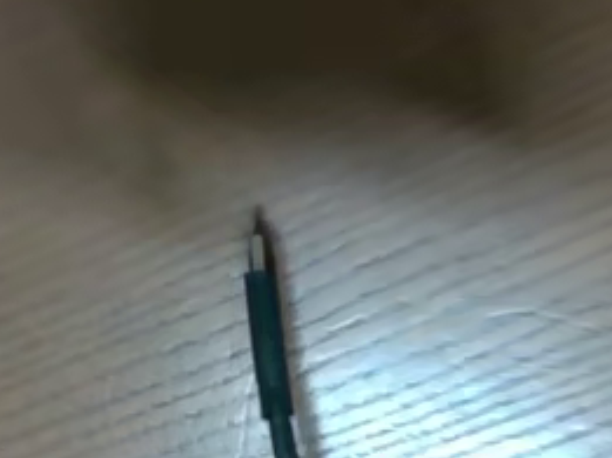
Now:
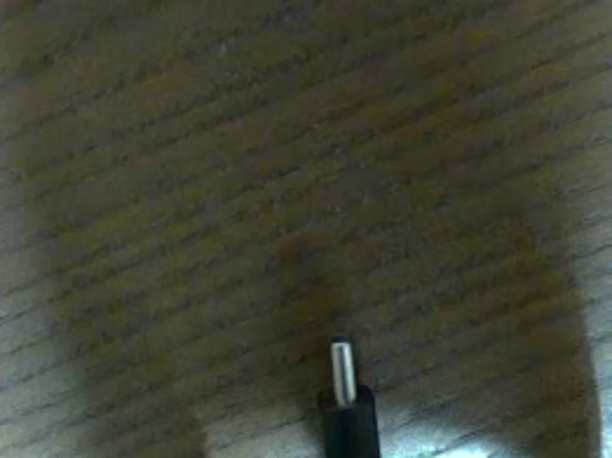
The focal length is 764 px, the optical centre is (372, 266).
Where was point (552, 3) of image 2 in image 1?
[372, 46]
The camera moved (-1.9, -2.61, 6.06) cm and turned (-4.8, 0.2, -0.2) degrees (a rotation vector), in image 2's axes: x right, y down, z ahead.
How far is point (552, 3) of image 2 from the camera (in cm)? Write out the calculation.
Same point in image 1: (372, 46)
Lens distortion: small
Without the rotation = (372, 46) rotated by (4.8, -0.2, 0.2) degrees = (370, -25)
Shift in x = 370 - 552 = -182 px
Pixels from centre = 370 - 372 = -2 px
Depth = (focal length * move right - pixels from centre * move ahead) / shift = (764 * (-1.9) - (-2) * 6.06) / (-182) = (-1451.6 - (-12.12)) / (-182) = -1439.48 / (-182) = 7.9 cm
